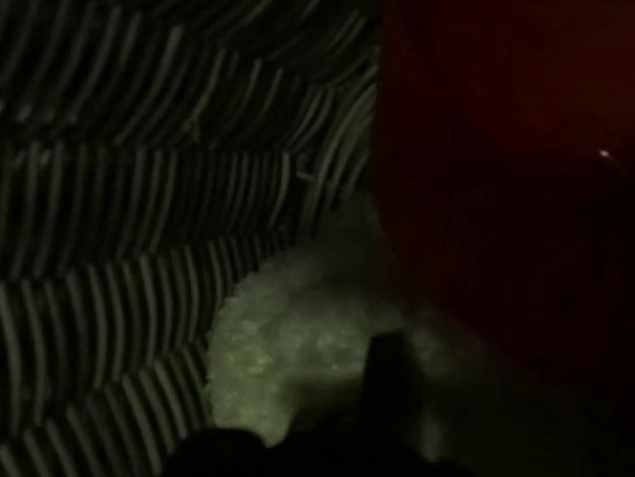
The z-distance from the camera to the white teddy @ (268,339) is 169 millimeters.
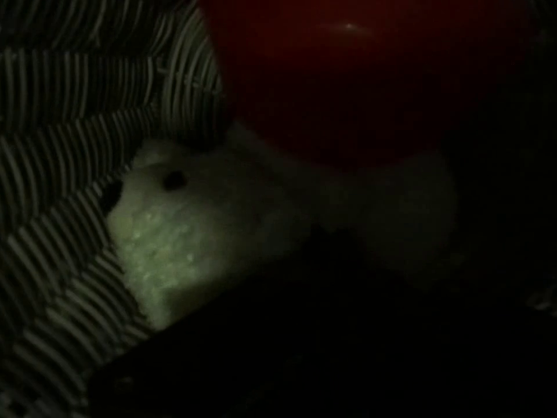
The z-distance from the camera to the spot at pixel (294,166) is 172 millimeters.
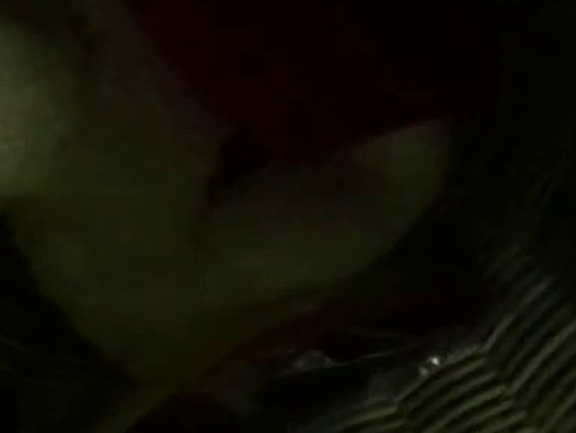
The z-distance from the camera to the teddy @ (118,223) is 304 millimeters.
